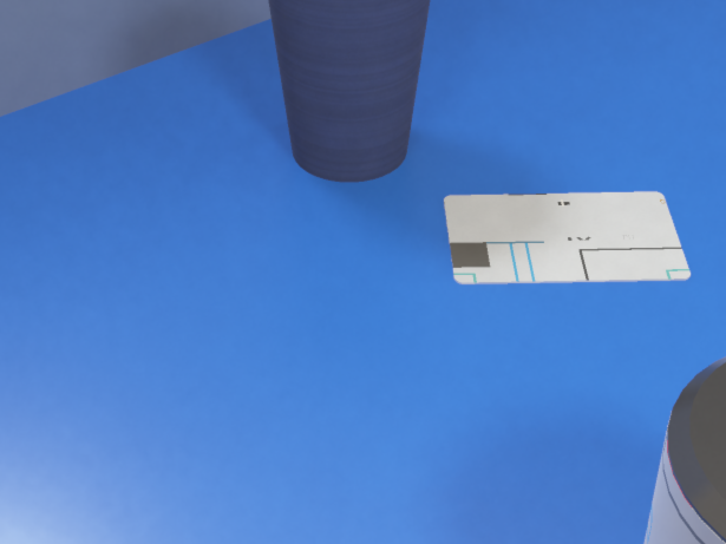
Distance between the card at x=563, y=238 and the spot at x=449, y=196 please
1) 7.3 cm
2) 3.4 cm
3) 5.0 cm
-> 3
Is the spot at x=322, y=26 in front of the spot at x=431, y=76, as seen from the camera?
1) No
2) Yes
-> 2
how far the spot at x=322, y=26 from the spot at x=431, y=76
1) 12.3 cm
2) 6.8 cm
-> 1
Can you tell how far the card at x=563, y=238 is from the camera?
1) 90.0 cm
2) 52.6 cm
-> 2
